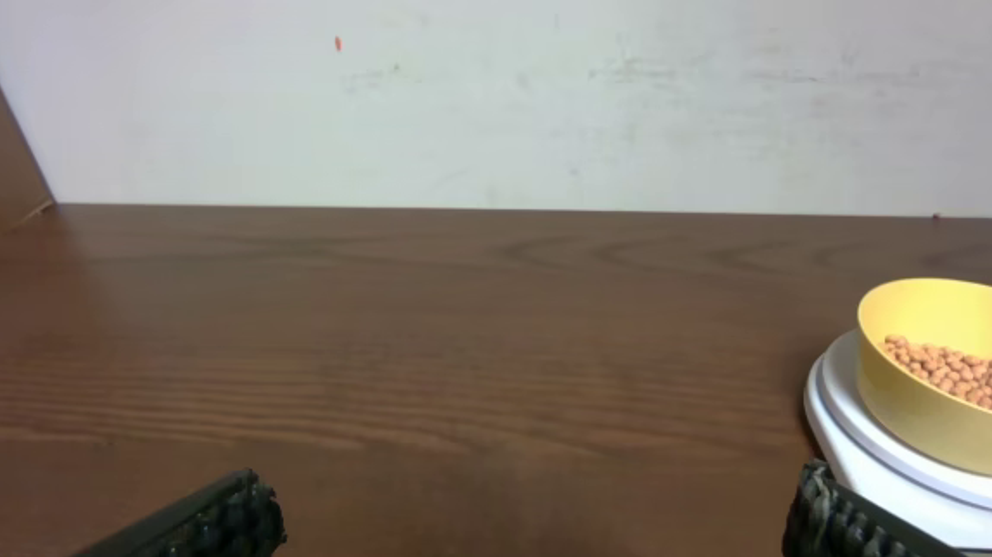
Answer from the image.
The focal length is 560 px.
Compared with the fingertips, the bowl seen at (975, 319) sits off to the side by 0.25 m right.
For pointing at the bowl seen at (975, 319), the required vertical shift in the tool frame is down.
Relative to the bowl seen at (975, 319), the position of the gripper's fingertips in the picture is lower.
